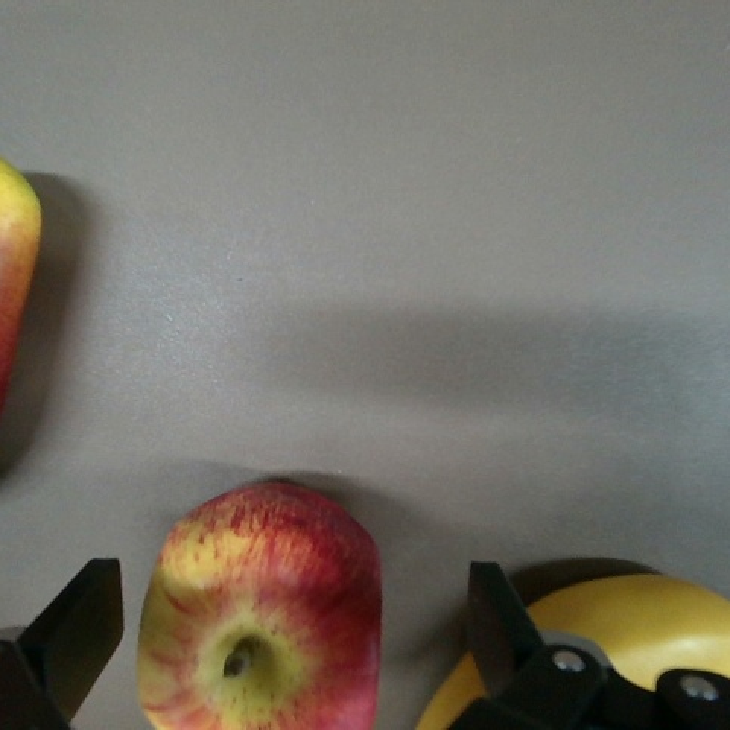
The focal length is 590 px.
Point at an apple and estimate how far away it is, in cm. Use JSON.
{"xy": [260, 630], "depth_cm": 14.0}
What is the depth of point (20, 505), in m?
0.205
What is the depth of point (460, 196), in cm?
19.1
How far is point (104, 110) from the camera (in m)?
0.196
